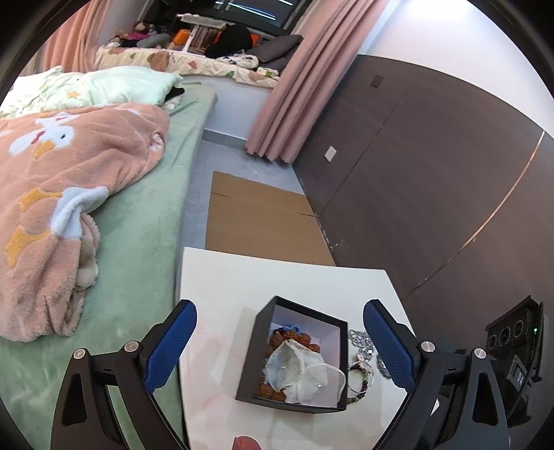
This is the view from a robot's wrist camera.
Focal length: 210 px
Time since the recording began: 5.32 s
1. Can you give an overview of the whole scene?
A bedroom is seen from above a white table, where an open box holds a sheer white pouch and brown beaded items, with some jewellery lying next to it. A bed with a green sheet and a pink blanket is on the left, and a flattened piece of cardboard lies on the floor beyond the table. Pink curtains hang by a cluttered window ledge at the back, and black gripper arms with blue pads enter from the bottom.
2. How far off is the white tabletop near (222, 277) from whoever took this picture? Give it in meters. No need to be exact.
0.28
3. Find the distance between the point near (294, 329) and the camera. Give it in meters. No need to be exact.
0.26
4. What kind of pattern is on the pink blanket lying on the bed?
White and yellow cartoon animals
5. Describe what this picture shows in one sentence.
A gripper with blue pads reaches toward a dark-rimmed open box of small items on a white table, beside a bed with a pink blanket.
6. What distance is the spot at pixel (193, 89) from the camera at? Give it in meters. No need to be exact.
0.91
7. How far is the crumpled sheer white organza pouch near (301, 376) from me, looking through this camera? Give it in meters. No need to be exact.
0.19
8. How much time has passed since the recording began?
5.32 s
